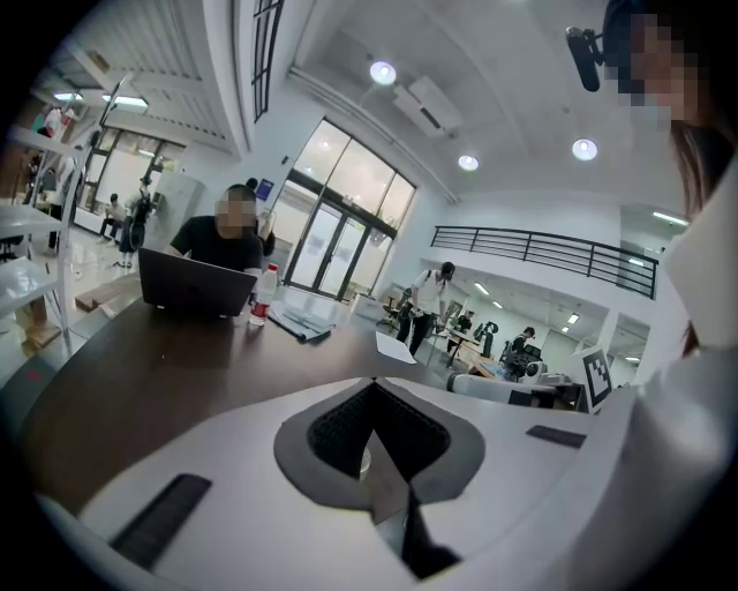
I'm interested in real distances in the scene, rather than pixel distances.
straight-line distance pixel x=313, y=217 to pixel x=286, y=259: 1.18 m
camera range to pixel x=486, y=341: 2.05 m
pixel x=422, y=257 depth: 5.28 m
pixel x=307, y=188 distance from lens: 3.59 m
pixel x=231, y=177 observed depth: 2.47 m
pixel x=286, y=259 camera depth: 3.77 m
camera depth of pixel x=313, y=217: 3.88 m
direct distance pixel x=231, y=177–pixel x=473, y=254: 5.83 m
